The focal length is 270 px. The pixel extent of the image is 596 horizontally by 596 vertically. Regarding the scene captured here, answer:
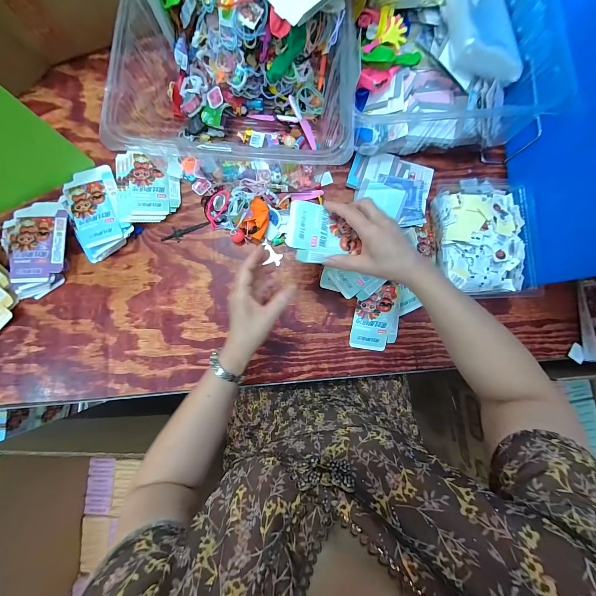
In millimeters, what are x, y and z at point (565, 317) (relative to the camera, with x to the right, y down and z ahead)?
(527, 39, 539)

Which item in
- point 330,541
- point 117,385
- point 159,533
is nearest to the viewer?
point 330,541

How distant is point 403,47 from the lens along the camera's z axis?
1.558 ft

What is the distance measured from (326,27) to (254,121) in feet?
0.62

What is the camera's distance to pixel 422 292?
35.9 centimetres

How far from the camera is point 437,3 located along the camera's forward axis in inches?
18.03

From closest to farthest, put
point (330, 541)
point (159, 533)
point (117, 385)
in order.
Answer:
point (330, 541), point (159, 533), point (117, 385)

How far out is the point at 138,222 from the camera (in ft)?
1.62

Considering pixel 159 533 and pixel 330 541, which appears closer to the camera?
pixel 330 541

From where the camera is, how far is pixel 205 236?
51.0cm

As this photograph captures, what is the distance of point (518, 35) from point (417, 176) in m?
0.29

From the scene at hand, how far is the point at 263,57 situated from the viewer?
474mm

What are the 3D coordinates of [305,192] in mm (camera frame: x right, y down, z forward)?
(15, -200, 517)

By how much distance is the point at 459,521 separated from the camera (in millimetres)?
198

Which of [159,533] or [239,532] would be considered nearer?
[239,532]

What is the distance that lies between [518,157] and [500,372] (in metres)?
0.44

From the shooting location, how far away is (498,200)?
1.652ft

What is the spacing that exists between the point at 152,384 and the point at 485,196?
0.69 m

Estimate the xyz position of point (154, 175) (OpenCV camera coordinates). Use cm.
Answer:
(-26.5, -22.7, 50.6)

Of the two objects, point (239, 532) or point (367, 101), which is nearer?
point (239, 532)

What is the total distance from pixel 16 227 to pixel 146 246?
8.61 inches

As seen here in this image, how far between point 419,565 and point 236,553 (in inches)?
4.93

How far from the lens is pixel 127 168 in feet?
1.63
